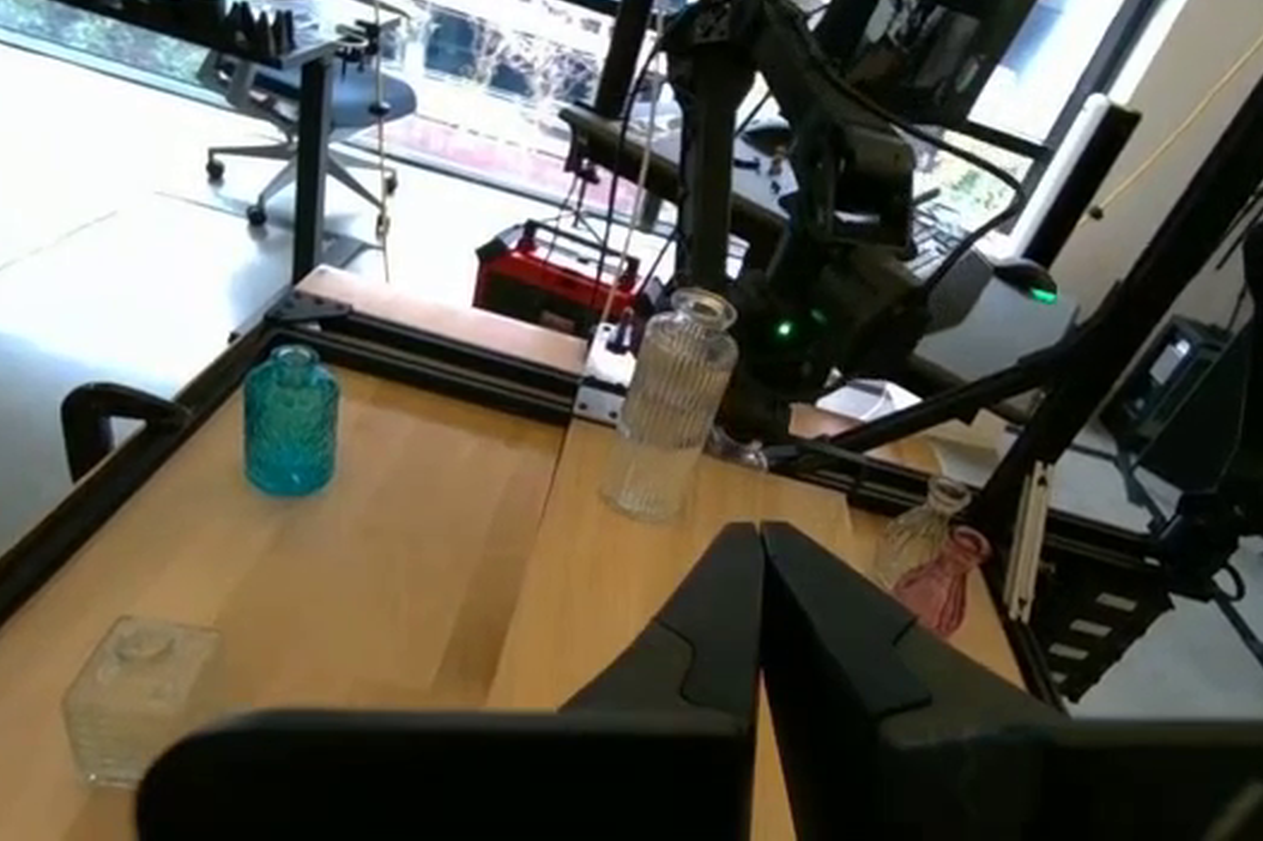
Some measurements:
Determine the length of the teal vase. Say it as you would aloud. Twelve centimetres
